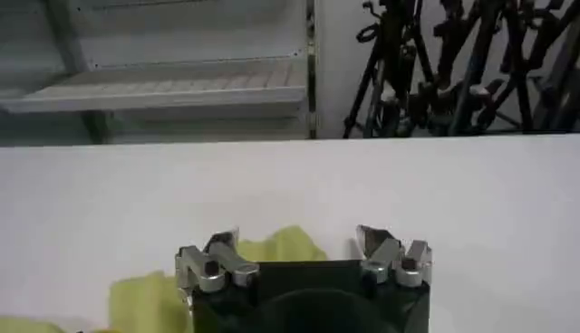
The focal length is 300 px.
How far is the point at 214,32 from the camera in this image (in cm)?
107.7

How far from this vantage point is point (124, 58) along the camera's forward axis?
1.148 meters

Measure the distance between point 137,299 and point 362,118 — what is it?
1.102 metres

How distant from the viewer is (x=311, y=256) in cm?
21.6

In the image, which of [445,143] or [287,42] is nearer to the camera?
[445,143]

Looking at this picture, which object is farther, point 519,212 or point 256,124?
point 256,124

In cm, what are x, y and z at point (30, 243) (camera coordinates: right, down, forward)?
(-21.9, 5.9, 24.7)

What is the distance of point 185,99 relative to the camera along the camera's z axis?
0.826 m

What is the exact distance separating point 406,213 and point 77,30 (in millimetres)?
1366

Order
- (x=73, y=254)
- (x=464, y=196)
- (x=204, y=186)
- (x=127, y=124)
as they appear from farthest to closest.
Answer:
(x=127, y=124) → (x=204, y=186) → (x=464, y=196) → (x=73, y=254)

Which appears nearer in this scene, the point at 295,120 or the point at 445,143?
the point at 445,143

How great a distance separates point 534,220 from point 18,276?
0.394m

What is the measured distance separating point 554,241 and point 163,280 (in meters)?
0.279

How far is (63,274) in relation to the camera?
0.711 feet

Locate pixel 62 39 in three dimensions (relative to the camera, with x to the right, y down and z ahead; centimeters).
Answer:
(-86.1, -49.6, 110.8)

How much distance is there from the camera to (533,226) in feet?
0.752

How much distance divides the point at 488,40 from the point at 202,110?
3.267 ft

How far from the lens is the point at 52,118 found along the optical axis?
1.172 metres

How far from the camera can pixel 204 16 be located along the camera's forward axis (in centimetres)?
105.4

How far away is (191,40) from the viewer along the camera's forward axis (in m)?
1.098

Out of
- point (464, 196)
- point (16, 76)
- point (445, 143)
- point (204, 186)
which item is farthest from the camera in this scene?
point (16, 76)

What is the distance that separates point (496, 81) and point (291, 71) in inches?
26.14

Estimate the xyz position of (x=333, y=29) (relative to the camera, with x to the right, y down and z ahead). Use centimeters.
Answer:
(14.9, -54.0, 112.9)
